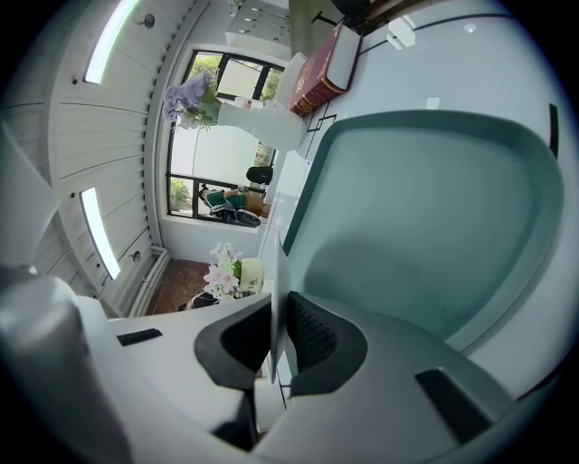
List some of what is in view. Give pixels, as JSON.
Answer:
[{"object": "tray", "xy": [425, 227]}]

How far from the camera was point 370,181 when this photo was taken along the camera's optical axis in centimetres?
12.0

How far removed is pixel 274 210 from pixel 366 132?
0.35m

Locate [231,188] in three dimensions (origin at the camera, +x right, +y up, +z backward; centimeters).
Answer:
(-120.6, 87.1, -277.2)

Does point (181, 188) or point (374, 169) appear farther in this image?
point (181, 188)

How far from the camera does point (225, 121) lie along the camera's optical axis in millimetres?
254

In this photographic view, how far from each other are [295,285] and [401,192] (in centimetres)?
21.3

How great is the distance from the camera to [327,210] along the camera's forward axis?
0.18m

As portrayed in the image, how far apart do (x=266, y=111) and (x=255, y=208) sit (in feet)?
6.15

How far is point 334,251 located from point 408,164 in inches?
4.62

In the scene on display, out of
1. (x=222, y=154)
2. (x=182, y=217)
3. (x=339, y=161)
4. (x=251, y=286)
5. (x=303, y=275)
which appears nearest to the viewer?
(x=339, y=161)

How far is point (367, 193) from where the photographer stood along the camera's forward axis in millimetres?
123

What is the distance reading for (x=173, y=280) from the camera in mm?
2512

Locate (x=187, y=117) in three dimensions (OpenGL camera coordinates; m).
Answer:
(-0.208, 0.233, -0.201)

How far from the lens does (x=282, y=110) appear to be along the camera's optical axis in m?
0.26

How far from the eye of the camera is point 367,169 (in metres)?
0.12

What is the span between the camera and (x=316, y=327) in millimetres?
66

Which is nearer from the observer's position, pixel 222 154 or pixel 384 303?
pixel 384 303
